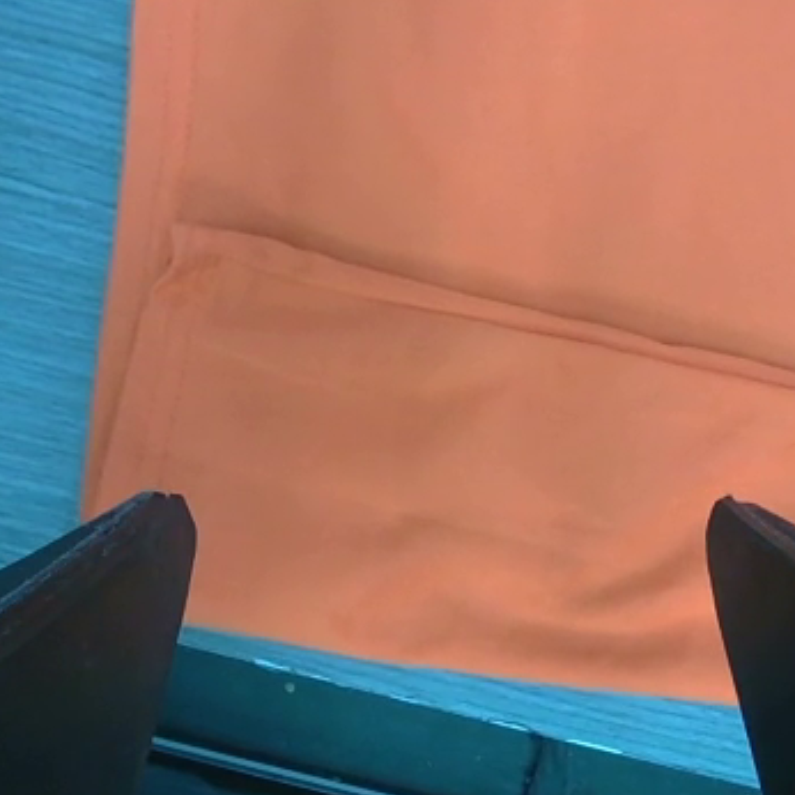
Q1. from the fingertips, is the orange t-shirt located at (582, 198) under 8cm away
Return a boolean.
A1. false

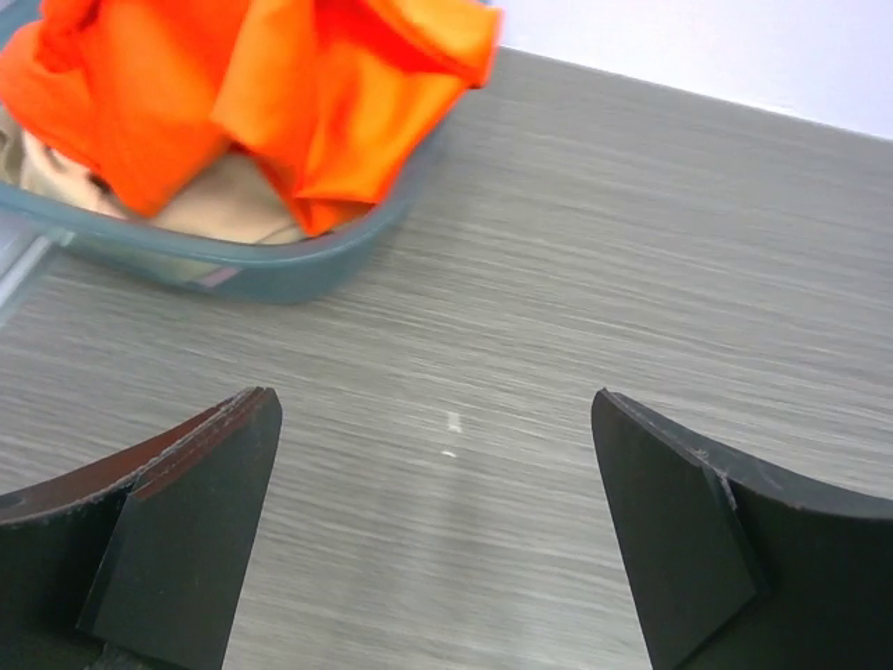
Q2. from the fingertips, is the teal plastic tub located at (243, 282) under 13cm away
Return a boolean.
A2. false

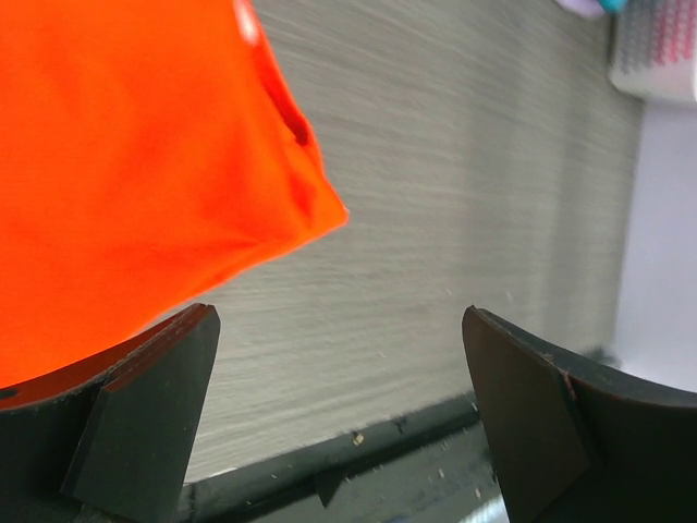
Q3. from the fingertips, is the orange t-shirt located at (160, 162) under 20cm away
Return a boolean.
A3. true

